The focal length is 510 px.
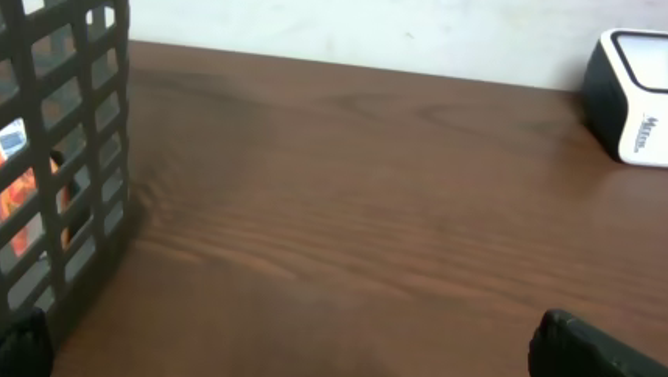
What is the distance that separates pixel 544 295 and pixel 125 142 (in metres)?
0.275

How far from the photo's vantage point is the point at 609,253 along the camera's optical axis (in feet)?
1.252

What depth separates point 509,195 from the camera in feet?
1.405

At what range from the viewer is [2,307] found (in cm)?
19.2

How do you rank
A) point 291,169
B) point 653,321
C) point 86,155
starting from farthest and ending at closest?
point 291,169 → point 653,321 → point 86,155

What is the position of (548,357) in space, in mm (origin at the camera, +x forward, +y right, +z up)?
(96, 38, -30)

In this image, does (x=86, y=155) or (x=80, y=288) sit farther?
(x=80, y=288)

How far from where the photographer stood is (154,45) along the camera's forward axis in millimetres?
611

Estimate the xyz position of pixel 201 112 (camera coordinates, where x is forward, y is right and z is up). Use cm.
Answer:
(48.5, -13.1, 7.4)

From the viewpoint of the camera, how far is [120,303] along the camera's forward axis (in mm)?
295

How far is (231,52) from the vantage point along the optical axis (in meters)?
0.614

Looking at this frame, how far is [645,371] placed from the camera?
7.5cm

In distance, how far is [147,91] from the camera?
1.684 feet

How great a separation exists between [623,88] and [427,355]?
32.3cm

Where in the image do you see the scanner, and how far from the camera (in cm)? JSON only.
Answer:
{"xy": [656, 100], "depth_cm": 45.0}

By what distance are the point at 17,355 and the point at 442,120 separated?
0.476m

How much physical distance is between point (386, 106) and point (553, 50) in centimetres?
21.0

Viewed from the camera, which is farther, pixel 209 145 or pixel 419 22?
pixel 419 22
